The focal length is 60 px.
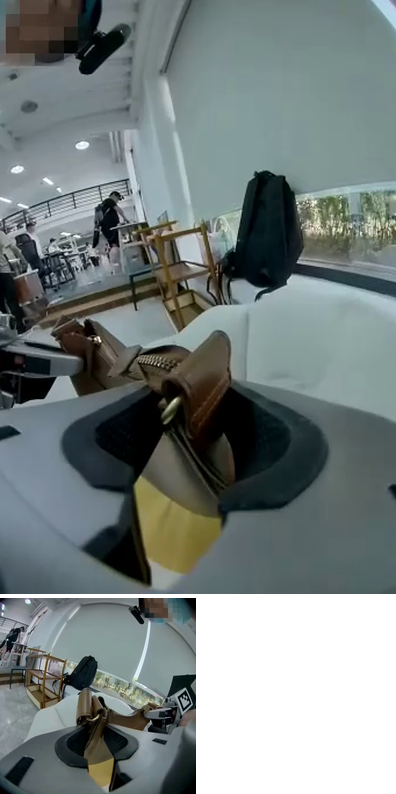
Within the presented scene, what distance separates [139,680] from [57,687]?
1178 mm

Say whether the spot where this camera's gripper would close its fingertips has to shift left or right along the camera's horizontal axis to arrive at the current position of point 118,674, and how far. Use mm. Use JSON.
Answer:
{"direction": "right", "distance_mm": 288}

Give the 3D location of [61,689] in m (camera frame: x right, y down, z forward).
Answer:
(-0.507, -0.087, 0.712)

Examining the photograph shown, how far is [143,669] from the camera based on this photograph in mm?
651

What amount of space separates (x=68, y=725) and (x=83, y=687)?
0.48 m

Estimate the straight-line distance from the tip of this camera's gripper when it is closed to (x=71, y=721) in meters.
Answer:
0.35

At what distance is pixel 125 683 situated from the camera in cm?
86.6

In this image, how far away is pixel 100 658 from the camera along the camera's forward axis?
29.60 inches

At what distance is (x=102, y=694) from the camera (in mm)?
548

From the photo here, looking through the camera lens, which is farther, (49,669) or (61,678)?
(49,669)

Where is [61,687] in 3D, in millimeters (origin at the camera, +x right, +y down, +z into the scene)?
(-494, -123, 700)

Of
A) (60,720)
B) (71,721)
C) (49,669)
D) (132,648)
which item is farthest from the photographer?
(49,669)

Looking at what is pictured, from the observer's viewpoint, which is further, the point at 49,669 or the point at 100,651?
the point at 49,669

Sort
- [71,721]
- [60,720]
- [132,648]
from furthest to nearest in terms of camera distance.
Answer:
[132,648] > [71,721] > [60,720]

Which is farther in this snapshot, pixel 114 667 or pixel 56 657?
pixel 56 657

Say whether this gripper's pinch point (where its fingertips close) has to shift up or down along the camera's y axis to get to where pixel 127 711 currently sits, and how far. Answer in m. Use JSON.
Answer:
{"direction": "down", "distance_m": 0.093}

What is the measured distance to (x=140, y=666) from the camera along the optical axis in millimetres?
653

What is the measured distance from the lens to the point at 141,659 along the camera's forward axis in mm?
625

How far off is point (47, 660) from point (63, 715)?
19.73 inches

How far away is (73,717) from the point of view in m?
0.39

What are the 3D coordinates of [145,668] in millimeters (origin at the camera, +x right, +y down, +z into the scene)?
(671, -388, 639)

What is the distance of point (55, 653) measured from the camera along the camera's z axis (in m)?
0.86

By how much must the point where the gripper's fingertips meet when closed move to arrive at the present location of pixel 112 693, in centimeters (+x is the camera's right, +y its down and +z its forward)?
(24.7, -8.7, 84.9)

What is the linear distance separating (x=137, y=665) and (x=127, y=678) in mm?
230

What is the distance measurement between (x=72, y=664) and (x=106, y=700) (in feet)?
2.75

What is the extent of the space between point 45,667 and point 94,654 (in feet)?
2.20

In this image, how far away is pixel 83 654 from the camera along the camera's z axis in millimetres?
778
